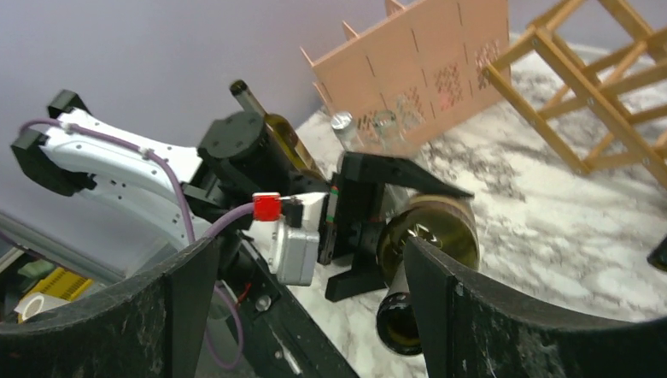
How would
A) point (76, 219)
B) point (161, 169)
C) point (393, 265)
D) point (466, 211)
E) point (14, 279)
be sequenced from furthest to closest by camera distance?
point (14, 279)
point (76, 219)
point (161, 169)
point (466, 211)
point (393, 265)

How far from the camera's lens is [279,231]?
255 mm

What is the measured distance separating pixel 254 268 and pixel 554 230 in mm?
520

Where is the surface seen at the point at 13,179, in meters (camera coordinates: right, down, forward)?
(-0.586, -0.018, 0.658)

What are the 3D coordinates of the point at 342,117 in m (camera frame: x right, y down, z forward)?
(0.012, -0.100, 0.525)

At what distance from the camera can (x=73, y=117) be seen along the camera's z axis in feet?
1.382

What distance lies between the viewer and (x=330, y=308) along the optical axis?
2.023 ft

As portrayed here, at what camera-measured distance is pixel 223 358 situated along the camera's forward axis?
63.4 cm

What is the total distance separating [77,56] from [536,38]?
28.61 inches

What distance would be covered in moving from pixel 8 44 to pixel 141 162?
1.331 ft

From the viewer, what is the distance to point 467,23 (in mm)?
602

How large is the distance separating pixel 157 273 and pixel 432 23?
0.589 metres

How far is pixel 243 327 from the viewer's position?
65.5 centimetres

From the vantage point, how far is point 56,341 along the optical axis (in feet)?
0.191

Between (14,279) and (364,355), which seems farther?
(14,279)

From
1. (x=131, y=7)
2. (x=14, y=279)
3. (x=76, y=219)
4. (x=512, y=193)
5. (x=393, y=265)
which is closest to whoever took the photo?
(x=393, y=265)

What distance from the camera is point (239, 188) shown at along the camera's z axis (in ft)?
1.206

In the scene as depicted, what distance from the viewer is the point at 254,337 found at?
63.6 cm

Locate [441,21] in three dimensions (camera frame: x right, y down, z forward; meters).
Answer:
(0.167, -0.259, 0.583)

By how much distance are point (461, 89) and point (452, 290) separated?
0.662 metres

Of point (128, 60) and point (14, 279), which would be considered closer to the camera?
point (128, 60)

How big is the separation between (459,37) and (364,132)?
218 mm

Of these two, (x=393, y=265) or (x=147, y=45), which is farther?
(x=147, y=45)
